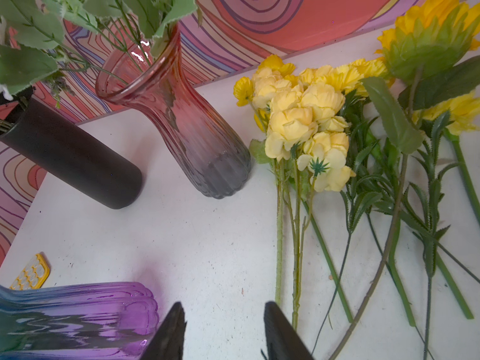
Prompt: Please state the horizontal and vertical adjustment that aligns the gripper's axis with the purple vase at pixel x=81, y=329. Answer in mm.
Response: Left 155 mm, then down 142 mm.

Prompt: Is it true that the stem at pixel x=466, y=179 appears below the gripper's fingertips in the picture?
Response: No.

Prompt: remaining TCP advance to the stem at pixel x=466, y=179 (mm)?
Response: 151 mm.

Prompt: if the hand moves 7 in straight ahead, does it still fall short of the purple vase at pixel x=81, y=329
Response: No.

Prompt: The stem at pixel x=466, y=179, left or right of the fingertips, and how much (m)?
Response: Right 0.260 m.

